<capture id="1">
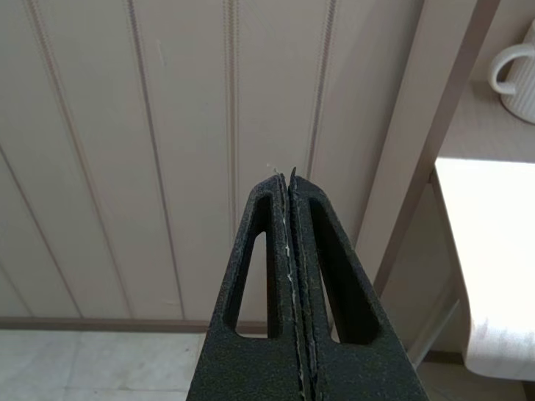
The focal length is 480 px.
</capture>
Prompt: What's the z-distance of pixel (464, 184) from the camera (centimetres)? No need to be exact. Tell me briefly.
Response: From the lens, pixel (464, 184) is about 49 centimetres away.

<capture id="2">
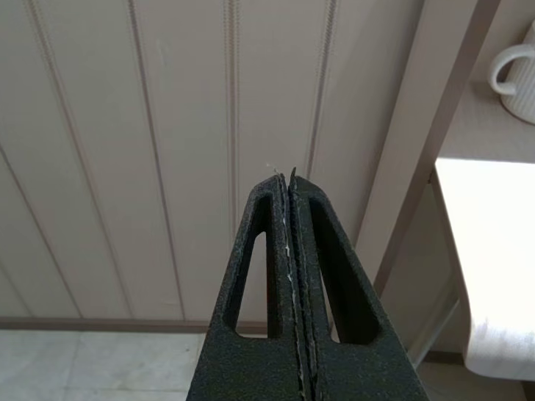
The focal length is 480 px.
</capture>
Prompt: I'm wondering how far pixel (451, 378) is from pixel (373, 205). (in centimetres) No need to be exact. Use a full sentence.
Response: Taking depth into account, pixel (373, 205) and pixel (451, 378) are 63 centimetres apart.

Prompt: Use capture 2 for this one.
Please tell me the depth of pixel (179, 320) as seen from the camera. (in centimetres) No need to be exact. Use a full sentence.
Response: From where the picture was taken, pixel (179, 320) is about 108 centimetres away.

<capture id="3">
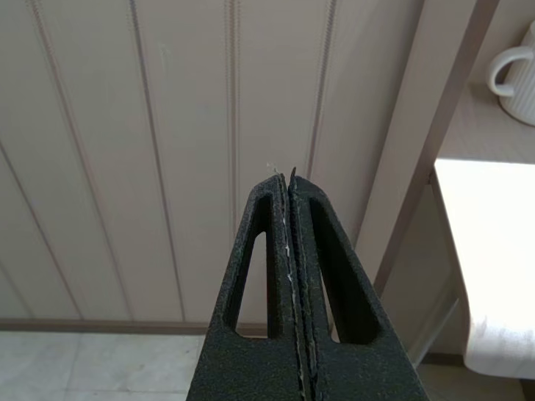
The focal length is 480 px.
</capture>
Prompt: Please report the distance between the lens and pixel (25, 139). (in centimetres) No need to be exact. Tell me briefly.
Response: Looking through the camera, pixel (25, 139) is about 72 centimetres away.

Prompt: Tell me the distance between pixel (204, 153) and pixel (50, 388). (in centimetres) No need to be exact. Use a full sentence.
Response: Measured point to point, pixel (204, 153) and pixel (50, 388) are 67 centimetres apart.

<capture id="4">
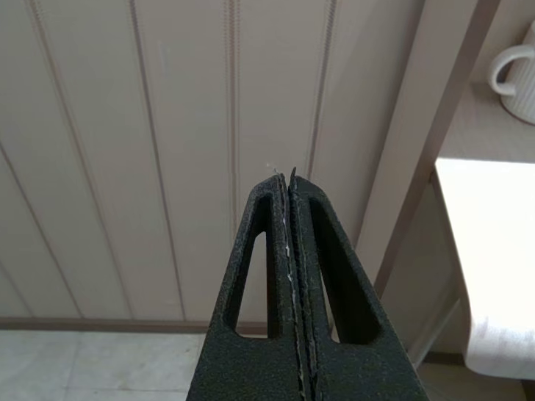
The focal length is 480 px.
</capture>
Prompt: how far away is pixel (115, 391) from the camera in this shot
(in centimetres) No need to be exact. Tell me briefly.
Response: Pixel (115, 391) appears at a camera distance of 101 centimetres.

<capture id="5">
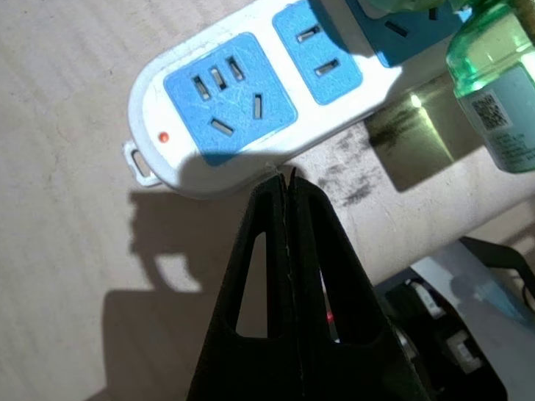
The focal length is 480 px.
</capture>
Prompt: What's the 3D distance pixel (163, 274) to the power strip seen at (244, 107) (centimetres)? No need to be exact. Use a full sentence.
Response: The estimated distance from the power strip seen at (244, 107) to pixel (163, 274) is 8 centimetres.

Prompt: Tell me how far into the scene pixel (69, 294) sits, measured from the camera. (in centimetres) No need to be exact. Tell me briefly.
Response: The distance between the lens and pixel (69, 294) is 20 centimetres.

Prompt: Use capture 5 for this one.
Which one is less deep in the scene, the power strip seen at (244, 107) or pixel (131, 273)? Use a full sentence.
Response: In the depth comparison of the power strip seen at (244, 107) and pixel (131, 273), the closer one is the power strip seen at (244, 107).

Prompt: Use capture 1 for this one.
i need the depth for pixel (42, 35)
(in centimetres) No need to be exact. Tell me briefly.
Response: Measured from the camera, pixel (42, 35) is 59 centimetres away.

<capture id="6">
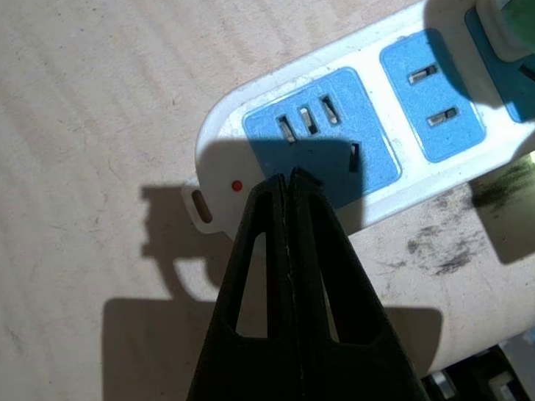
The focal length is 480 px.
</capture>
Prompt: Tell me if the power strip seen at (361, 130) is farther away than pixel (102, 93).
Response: no

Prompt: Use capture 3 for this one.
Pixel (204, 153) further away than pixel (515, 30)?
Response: yes

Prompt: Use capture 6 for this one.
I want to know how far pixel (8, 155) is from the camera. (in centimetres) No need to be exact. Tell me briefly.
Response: In camera coordinates, pixel (8, 155) has a depth of 17 centimetres.

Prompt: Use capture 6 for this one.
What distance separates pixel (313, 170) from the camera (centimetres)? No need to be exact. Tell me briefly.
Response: In camera coordinates, pixel (313, 170) has a depth of 14 centimetres.

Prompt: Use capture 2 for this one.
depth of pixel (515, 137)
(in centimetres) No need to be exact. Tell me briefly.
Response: The distance between the lens and pixel (515, 137) is 54 centimetres.

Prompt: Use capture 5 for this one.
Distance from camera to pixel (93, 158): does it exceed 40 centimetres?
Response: no

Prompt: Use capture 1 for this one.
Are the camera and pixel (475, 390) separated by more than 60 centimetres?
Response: yes

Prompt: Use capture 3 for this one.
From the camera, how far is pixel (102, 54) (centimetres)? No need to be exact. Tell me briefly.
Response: Pixel (102, 54) appears at a camera distance of 62 centimetres.

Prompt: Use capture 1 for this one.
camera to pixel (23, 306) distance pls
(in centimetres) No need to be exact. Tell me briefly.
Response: Pixel (23, 306) is at a depth of 104 centimetres.

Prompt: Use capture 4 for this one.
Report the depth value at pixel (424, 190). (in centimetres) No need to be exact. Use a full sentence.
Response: The estimated depth of pixel (424, 190) from the camera is 53 centimetres.

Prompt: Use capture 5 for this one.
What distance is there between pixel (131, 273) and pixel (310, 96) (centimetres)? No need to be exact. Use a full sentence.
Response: The segment joining pixel (131, 273) and pixel (310, 96) has a length of 10 centimetres.

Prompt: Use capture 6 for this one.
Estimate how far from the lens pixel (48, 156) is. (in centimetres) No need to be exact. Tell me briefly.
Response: Pixel (48, 156) sits 17 centimetres from the camera.

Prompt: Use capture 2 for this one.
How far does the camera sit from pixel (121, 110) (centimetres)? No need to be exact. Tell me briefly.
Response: Measured from the camera, pixel (121, 110) is 68 centimetres away.

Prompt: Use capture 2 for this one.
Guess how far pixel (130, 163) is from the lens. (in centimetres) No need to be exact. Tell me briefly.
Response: Looking through the camera, pixel (130, 163) is about 75 centimetres away.

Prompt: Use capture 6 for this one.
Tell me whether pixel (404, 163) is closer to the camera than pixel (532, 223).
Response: yes

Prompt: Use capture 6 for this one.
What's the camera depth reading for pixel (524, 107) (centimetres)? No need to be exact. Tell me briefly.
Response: Along the camera's viewing axis, pixel (524, 107) is 14 centimetres out.

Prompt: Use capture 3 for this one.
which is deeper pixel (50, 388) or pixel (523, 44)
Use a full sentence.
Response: Between pixel (50, 388) and pixel (523, 44), the one lying at greater depth is pixel (50, 388).

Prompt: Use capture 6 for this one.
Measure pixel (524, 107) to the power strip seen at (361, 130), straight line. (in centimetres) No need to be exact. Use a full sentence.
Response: The actual distance between pixel (524, 107) and the power strip seen at (361, 130) is close to 4 centimetres.

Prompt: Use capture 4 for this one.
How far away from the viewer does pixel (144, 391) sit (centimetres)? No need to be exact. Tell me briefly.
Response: The scene depth at pixel (144, 391) is 101 centimetres.

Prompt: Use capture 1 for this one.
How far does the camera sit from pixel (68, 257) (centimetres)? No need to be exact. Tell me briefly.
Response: The image puts pixel (68, 257) at a depth of 92 centimetres.

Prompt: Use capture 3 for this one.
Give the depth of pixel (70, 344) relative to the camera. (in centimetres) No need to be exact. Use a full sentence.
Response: From where the picture was taken, pixel (70, 344) is about 108 centimetres away.

